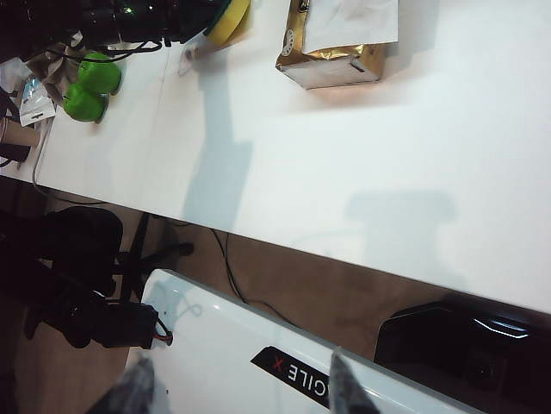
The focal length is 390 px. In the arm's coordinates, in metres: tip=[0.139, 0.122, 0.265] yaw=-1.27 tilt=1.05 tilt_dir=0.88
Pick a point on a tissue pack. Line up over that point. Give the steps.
Tissue pack: pixel (356, 64)
Going straight down, the gripper lands at: (522, 334)
Error right in the picture ≈ -0.091 m
Error up in the picture ≈ 0.227 m
Picture right, in the arm's axes = (cos(yaw), sin(yaw)) = (cos(-1.27), sin(-1.27)) = (0.296, -0.955)
Picture up, in the arm's axes = (-sin(yaw), cos(yaw)) = (0.955, 0.296)
Move = error right * picture right + error up * picture up = -0.091 * (0.296, -0.955) + 0.227 * (0.955, 0.296) = (0.190, 0.154) m
Goal = tip + move = (0.139, 0.122) + (0.190, 0.154) = (0.329, 0.276) m
Distance to move = sqrt(0.190^2 + 0.154^2) = 0.245 m
Lined up before the move (within 0.02 m)? 0.245 >= 0.02, so no
